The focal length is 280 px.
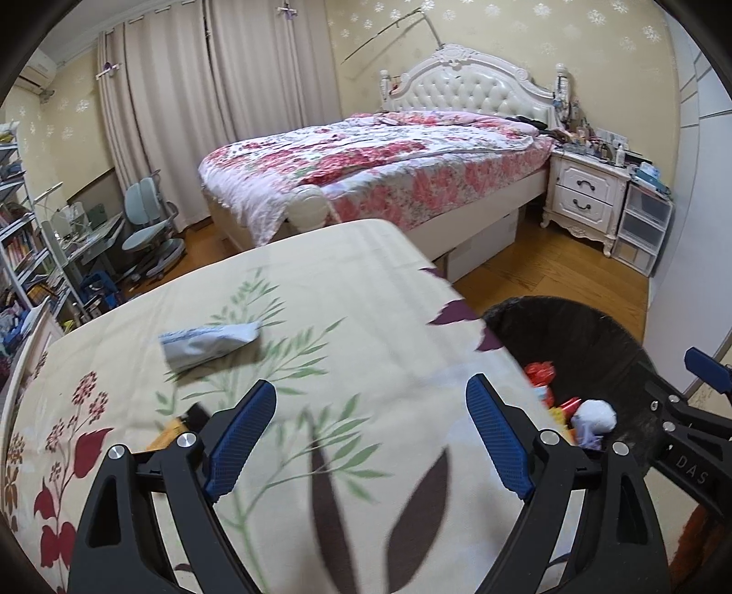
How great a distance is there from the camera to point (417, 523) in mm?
114

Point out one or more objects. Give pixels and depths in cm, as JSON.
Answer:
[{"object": "floral tablecloth", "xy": [320, 283], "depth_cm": 28.1}, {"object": "bed", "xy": [375, 160], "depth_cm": 70.1}, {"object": "white nightstand", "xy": [585, 192], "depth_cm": 119.8}, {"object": "grey-blue crumpled wrapper", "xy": [208, 339], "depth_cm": 20.3}, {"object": "bin", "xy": [594, 333], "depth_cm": 28.6}]

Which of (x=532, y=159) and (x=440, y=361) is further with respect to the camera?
(x=532, y=159)

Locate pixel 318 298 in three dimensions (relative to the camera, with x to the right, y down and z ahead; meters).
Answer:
(-0.047, -0.008, 0.264)

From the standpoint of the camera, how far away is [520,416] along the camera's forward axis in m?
0.080

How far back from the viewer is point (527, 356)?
1.115ft

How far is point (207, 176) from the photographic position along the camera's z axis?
129.9cm

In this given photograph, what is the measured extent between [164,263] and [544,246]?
2695 millimetres

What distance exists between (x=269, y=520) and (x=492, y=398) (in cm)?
13.7

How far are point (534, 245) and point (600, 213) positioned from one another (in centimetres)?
51.4

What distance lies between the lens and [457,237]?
3.345 ft

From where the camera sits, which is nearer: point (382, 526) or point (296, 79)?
point (382, 526)

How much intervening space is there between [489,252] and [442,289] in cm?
123.3

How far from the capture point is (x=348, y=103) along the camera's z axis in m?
2.678

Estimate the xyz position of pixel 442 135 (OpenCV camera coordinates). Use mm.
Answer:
(320, -741, 1018)

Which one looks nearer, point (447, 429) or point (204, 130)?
point (447, 429)

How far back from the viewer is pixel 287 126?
2.429 metres

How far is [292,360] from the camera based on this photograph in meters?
0.209
